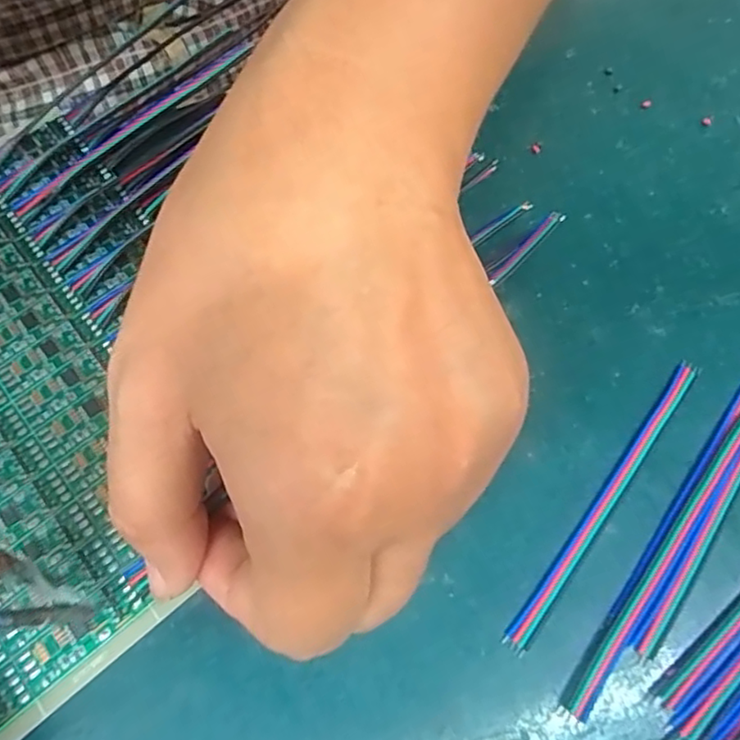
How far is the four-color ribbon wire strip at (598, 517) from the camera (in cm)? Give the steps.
Opposite edges: (692, 367), (510, 646)
Physical size ≈ 9.3 cm
Size in the image = √((692 − 510)² + (646 − 367)²) = 333 px
Focal length ≈ 620 px
Depth = focal length × physical size / size in the image = 620 × 9.3 / 333 = 17.3 cm
